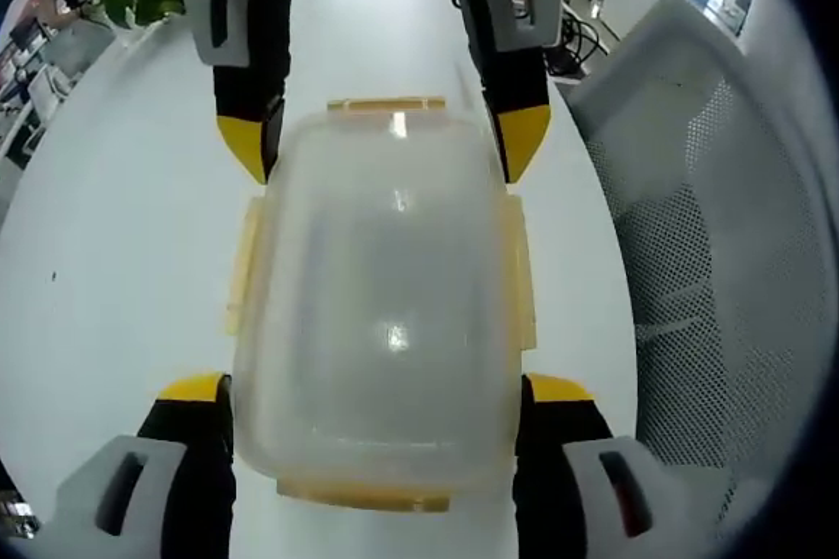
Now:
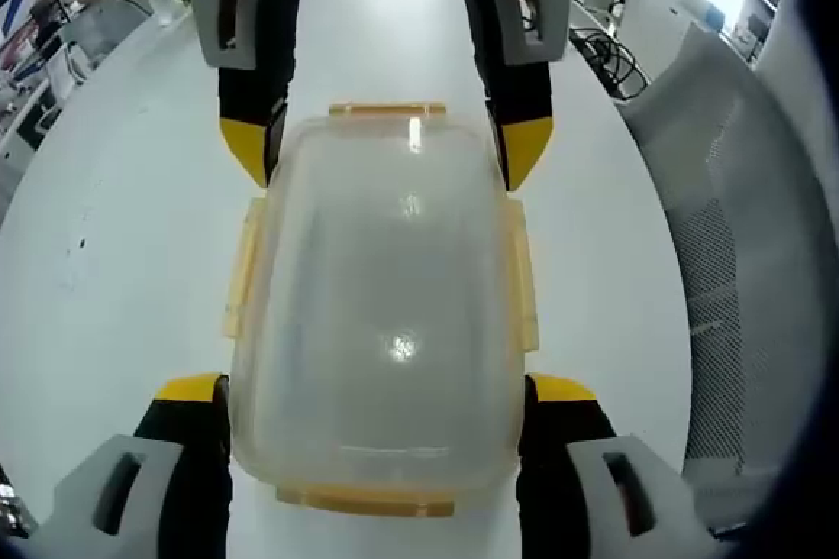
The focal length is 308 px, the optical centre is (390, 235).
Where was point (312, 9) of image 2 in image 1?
hidden
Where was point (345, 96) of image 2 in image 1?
hidden
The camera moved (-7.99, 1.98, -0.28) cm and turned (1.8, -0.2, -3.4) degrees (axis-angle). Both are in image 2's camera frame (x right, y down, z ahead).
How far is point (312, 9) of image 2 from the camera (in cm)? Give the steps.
Match in image 1: hidden, so can't triangulate
Depth ≈ 39.0 cm
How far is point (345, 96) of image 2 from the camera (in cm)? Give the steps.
Match in image 1: hidden, so can't triangulate
Depth ≈ 27.0 cm
